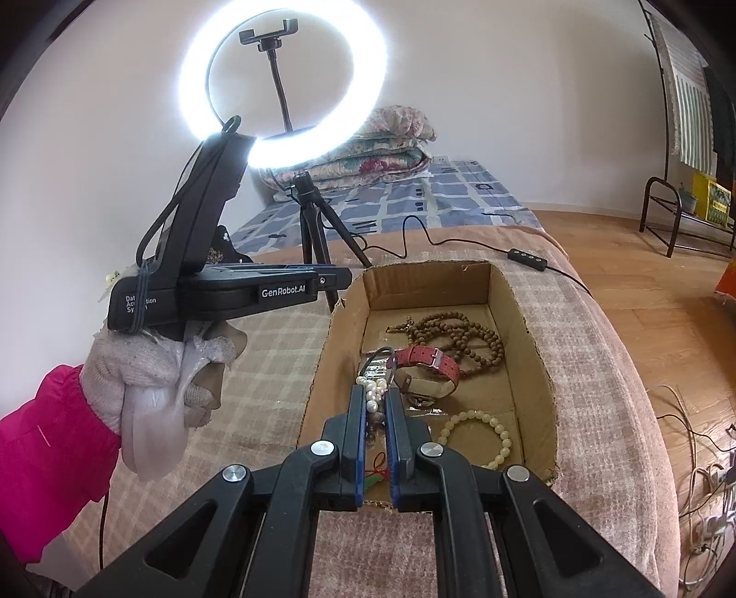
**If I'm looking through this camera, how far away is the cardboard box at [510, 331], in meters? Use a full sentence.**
From the lens, the cardboard box at [510, 331] is about 0.254 meters away.

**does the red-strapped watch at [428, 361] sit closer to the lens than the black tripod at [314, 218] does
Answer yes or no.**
yes

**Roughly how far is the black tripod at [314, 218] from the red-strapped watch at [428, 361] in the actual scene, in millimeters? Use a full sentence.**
The distance of the black tripod at [314, 218] from the red-strapped watch at [428, 361] is about 258 millimeters.

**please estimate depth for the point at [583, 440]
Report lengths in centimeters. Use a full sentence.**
In this image, the depth of the point at [583, 440] is roughly 18.0 centimeters.

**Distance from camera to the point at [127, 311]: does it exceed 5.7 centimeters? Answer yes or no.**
yes

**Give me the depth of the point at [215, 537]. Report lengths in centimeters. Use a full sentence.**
From the lens, the point at [215, 537] is about 4.1 centimeters away.

